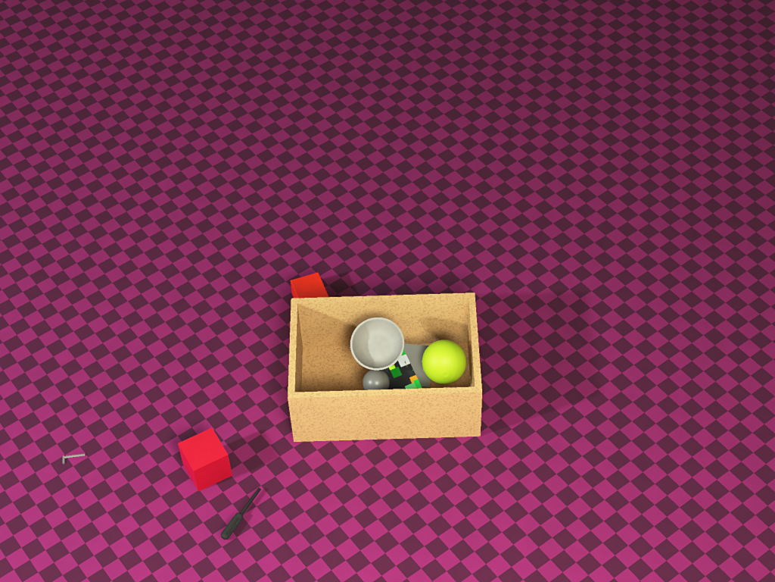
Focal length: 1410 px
The screwdriver is at a depth of 2.16 m.
The cube at <205, 459> measures 0.06 m across.
To fit around the bowl, the fingers should spread 0.09 m.
The ball at <375, 380> and the screwdriver at <237, 518> sit about 0.30 m from each other.
